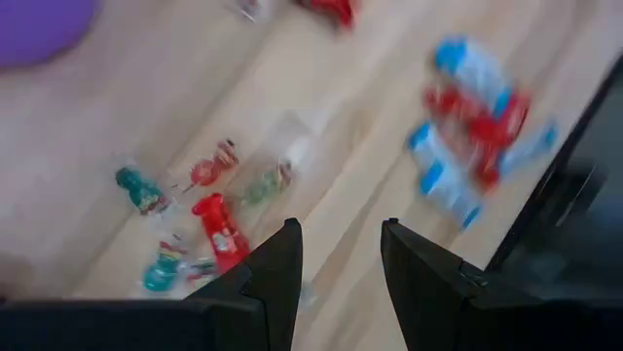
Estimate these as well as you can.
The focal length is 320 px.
Along the gripper's own axes, the purple bucket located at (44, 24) is offset from the fingertips by 9 inches to the left, 3 inches up and 7 inches forward.
